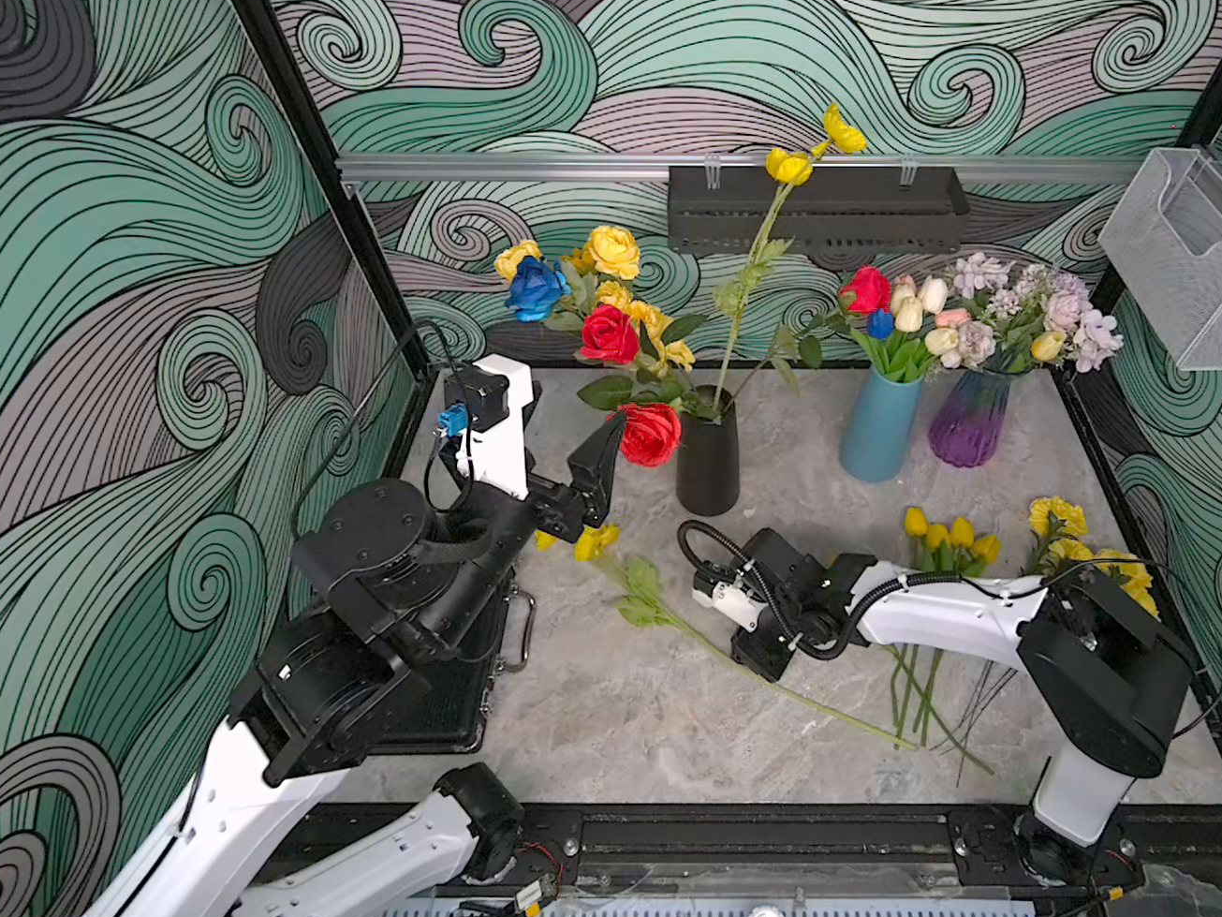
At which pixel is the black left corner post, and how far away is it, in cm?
(374, 269), 108.7 cm
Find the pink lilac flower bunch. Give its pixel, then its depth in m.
(1021, 313), 0.906 m
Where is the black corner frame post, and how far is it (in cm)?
(1095, 312), 87.5 cm
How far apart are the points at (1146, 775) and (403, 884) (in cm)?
58.8
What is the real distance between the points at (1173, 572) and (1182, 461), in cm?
16.5
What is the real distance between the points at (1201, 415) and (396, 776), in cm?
114.6
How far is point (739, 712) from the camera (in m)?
0.849
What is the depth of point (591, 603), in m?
0.946
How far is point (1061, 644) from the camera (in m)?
0.464
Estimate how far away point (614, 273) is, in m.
0.746
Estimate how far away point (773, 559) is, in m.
0.706
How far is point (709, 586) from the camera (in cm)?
79.5
